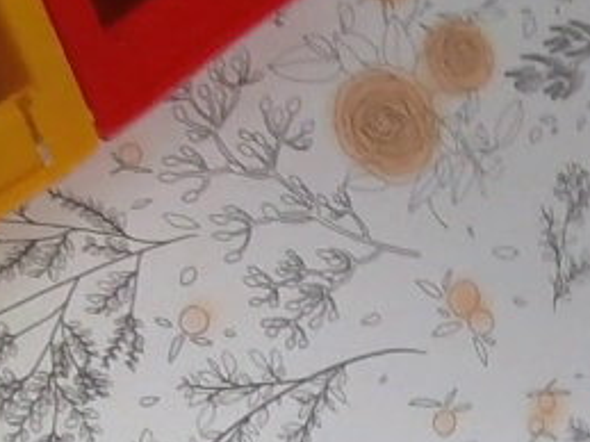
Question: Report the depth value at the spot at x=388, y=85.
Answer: 12.3in

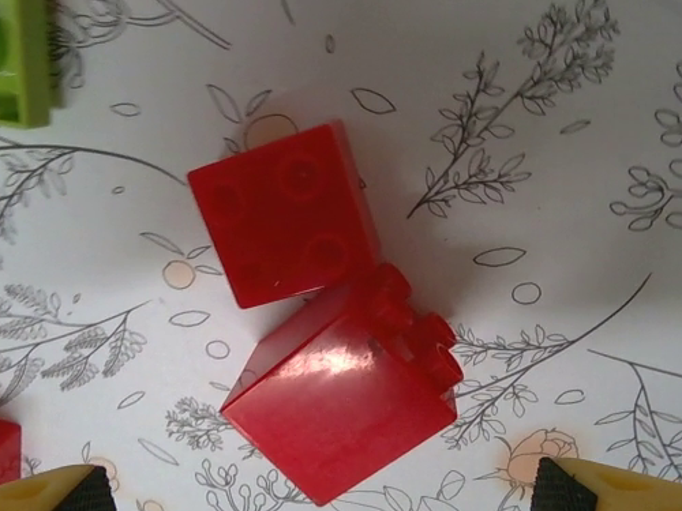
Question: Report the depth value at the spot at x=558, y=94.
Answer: 4.5in

